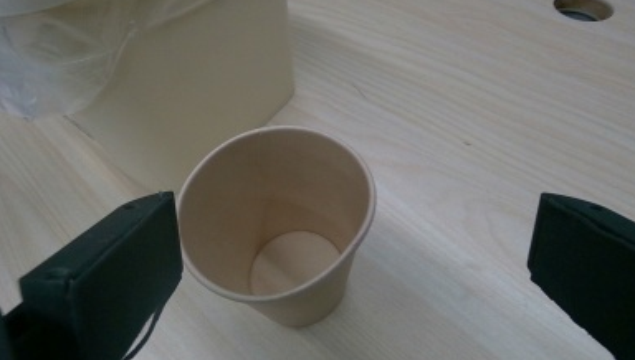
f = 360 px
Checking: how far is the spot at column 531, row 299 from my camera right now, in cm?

The camera sees the spot at column 531, row 299 at a depth of 18.2 centimetres.

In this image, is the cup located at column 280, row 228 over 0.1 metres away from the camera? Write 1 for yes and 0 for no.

1

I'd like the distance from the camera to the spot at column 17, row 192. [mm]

Seen from the camera, the spot at column 17, row 192 lies at a depth of 244 millimetres.

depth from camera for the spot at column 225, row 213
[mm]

The spot at column 225, row 213 sits 167 millimetres from the camera.

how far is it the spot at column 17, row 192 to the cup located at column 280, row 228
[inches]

Measured in 3D, the distance from the spot at column 17, row 192 to the cup located at column 280, row 228 is 7.4 inches.

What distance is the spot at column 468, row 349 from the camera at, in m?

The spot at column 468, row 349 lies at roughly 0.171 metres from the camera.

